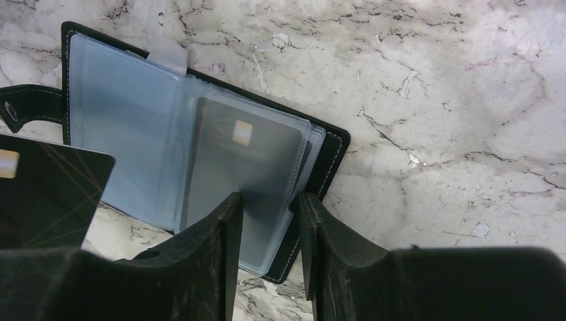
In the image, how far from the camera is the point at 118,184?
0.172 metres

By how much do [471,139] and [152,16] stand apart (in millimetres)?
159

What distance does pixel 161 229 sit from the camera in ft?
0.586

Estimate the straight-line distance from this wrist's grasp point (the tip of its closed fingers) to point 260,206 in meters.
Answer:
0.009

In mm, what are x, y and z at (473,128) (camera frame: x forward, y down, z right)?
(123, -14, 81)

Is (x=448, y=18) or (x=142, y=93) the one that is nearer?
(x=448, y=18)

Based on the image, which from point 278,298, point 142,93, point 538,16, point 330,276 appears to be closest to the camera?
point 330,276

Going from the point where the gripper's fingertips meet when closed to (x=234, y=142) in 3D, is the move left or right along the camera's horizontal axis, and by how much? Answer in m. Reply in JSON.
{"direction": "left", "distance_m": 0.018}

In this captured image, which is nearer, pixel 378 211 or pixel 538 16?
pixel 538 16

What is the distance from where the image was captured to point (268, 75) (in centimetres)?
13.7

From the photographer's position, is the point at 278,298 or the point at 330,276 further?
the point at 278,298

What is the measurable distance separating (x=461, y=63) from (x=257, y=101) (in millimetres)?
89

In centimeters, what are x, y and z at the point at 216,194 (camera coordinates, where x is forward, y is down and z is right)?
(15.8, 1.8, -3.7)

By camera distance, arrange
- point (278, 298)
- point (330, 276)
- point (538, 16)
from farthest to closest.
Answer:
1. point (278, 298)
2. point (538, 16)
3. point (330, 276)

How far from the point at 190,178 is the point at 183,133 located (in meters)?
0.025

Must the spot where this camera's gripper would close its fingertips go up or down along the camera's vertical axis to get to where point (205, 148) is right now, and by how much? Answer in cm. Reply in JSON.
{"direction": "up", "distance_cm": 2.5}

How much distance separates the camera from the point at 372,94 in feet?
0.421

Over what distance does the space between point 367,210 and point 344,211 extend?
0.038 ft

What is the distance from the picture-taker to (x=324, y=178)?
5.68 inches

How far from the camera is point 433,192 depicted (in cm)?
13.7

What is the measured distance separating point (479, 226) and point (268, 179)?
0.104 meters

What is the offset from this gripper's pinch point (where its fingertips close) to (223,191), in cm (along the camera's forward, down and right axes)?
(0.7, -0.3, -2.7)

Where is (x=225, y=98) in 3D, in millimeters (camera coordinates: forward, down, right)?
(140, -31, -29)

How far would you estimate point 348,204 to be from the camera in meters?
0.150

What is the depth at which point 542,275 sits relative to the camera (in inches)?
1.26

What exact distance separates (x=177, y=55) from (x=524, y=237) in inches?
7.36

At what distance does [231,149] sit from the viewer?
14.7cm
